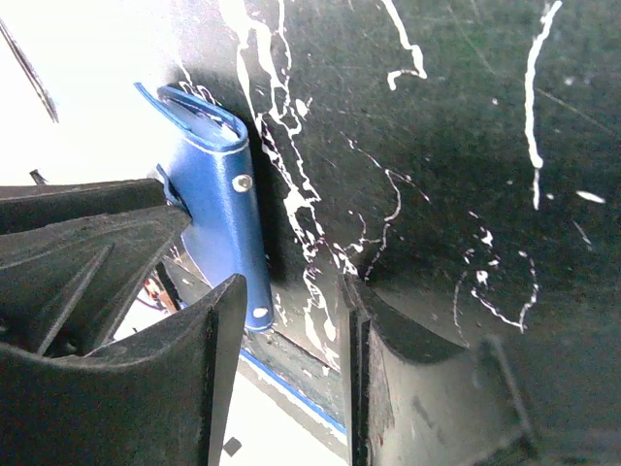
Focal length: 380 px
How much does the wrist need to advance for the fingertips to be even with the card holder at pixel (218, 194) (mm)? 18
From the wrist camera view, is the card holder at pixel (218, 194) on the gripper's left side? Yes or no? yes
